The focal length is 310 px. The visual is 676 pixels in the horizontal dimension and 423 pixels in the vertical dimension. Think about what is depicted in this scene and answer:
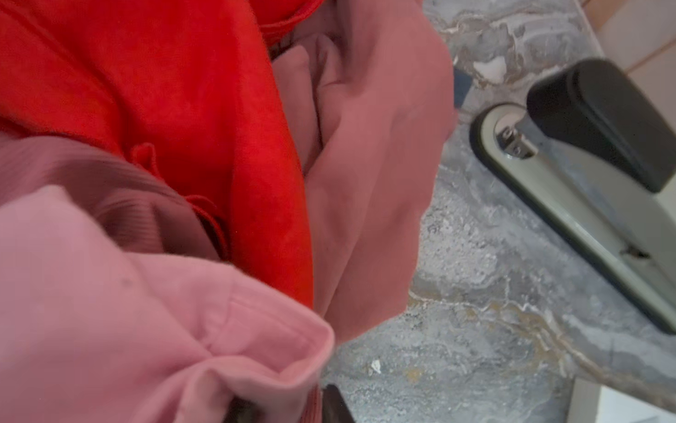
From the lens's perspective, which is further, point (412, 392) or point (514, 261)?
point (514, 261)

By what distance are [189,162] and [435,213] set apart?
0.477 feet

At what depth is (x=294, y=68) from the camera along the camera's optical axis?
0.140 metres

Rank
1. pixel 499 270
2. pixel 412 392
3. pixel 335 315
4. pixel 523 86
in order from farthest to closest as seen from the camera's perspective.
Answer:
pixel 523 86
pixel 499 270
pixel 412 392
pixel 335 315

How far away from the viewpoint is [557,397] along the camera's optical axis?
0.620ft

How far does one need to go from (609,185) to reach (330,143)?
14.4 cm

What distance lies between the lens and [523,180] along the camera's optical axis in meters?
0.205

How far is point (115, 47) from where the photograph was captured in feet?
0.339

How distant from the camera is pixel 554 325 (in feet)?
0.648

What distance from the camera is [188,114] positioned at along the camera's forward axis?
0.373 ft

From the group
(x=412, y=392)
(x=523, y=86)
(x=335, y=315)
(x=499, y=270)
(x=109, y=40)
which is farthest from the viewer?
(x=523, y=86)

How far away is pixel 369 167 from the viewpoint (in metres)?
0.135

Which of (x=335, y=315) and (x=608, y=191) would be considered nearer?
(x=335, y=315)

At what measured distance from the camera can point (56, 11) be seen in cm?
9.3

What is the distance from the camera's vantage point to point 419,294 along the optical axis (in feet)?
0.618

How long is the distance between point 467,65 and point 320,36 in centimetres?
10.4

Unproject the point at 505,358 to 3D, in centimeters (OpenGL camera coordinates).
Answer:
(9.2, -7.9, -18.8)

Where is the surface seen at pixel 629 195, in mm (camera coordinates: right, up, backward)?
(136, 6, -172)

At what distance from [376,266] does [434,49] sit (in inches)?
3.88

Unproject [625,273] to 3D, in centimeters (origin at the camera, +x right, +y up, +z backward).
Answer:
(15.8, -3.4, -20.1)

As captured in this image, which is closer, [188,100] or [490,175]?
[188,100]

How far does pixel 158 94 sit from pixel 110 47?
2.1 centimetres

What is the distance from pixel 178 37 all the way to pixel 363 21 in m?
0.088
